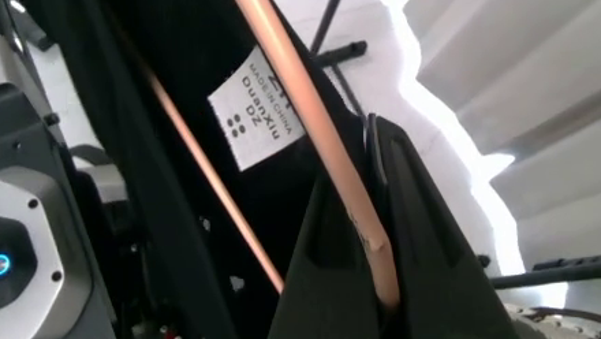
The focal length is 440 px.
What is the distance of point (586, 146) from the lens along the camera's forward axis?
90.1 centimetres

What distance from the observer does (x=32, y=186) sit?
0.362 metres

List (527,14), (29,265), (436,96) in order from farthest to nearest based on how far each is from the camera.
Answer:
(436,96) > (527,14) > (29,265)

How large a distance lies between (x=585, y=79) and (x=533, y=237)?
0.419 metres

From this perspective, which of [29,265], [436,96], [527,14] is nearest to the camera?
[29,265]

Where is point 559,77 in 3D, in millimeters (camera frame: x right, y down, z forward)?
(549, -195, 883)

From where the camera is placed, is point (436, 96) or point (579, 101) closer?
point (579, 101)

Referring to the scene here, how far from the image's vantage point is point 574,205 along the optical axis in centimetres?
95.9

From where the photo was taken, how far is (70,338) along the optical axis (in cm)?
34.9

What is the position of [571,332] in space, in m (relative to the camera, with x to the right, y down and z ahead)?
(0.473, 0.285, 0.748)

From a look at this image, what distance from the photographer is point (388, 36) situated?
1.309m

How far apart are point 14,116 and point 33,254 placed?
4.68 inches

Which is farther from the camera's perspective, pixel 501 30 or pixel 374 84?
pixel 374 84

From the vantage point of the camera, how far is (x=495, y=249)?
3.820 feet

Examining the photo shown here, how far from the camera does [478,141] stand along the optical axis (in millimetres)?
1159

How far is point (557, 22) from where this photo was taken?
0.825 metres

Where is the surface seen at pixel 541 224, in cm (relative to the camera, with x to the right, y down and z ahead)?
(59.5, 13.7, 105.3)

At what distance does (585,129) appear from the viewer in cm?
89.6

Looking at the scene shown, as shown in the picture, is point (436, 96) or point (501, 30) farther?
point (436, 96)

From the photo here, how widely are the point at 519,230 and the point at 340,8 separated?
2.672ft

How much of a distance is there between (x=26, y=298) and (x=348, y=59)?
1084mm

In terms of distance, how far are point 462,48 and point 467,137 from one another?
25.3 cm

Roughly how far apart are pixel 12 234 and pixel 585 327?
2.681 ft
